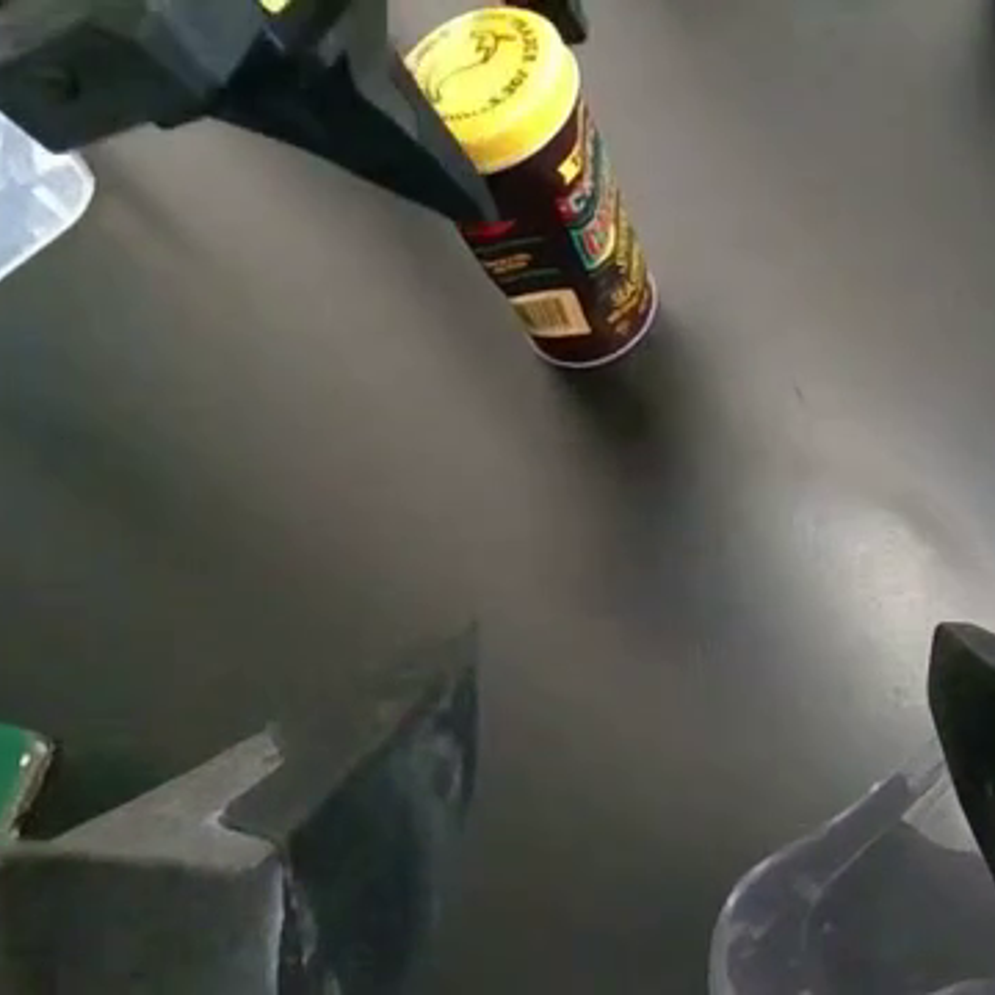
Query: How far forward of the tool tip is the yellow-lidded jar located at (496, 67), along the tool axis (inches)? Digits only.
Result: 6.2
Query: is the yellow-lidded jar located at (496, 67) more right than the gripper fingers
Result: No.
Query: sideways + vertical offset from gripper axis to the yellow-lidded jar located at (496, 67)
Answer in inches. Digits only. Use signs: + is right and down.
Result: [-1.8, -3.2]
